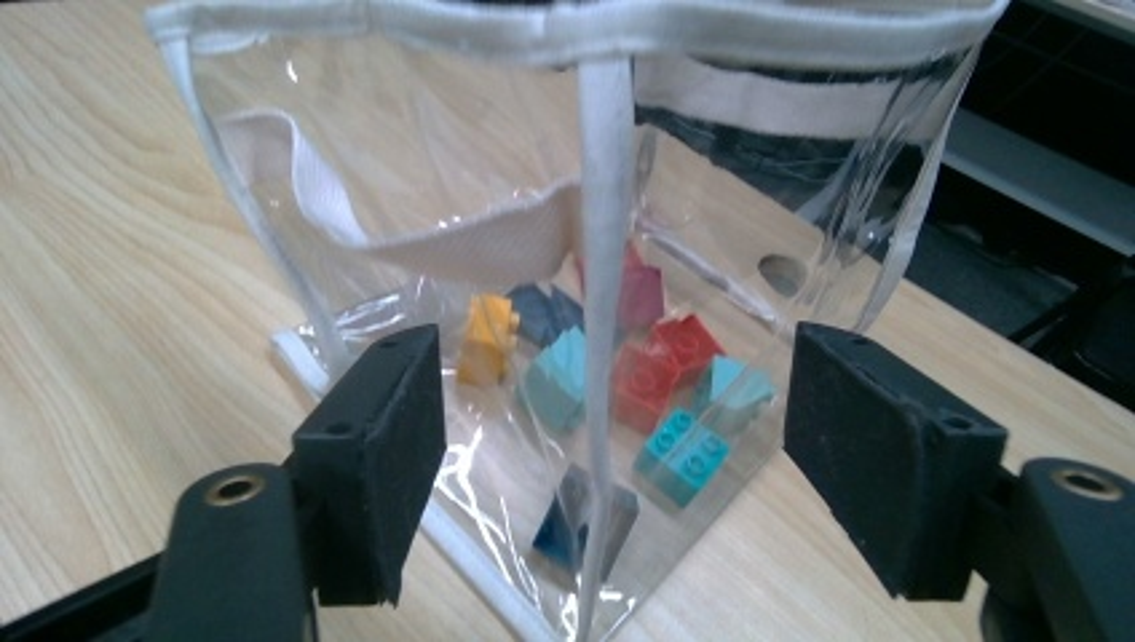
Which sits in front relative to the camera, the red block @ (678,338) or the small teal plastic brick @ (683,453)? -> the small teal plastic brick
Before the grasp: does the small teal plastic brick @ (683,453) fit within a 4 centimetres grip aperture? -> yes
